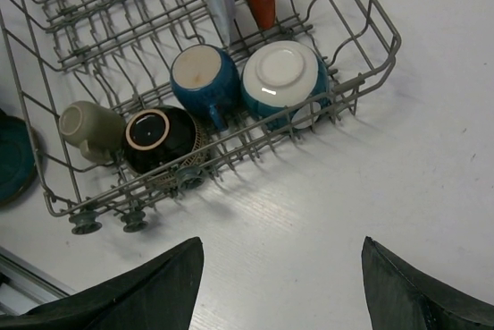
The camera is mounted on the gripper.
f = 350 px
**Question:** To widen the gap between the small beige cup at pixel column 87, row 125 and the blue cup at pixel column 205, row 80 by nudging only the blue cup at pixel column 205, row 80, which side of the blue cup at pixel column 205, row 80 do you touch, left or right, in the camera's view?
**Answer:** Left

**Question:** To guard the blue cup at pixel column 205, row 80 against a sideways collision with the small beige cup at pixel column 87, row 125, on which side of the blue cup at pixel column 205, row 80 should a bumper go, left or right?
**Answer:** Left

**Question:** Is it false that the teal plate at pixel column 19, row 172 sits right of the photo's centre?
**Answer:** Yes

